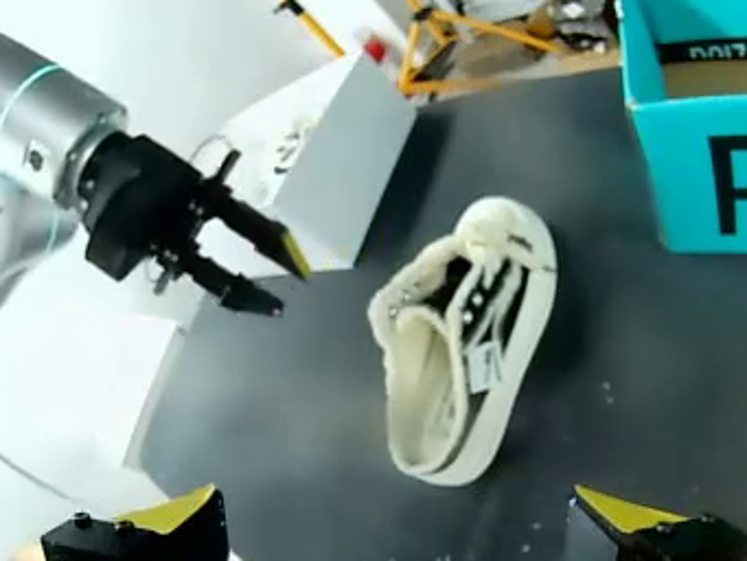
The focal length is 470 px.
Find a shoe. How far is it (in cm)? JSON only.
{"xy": [467, 329], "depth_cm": 33.0}
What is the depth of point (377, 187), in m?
0.61
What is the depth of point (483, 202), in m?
0.41
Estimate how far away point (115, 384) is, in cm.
134.4
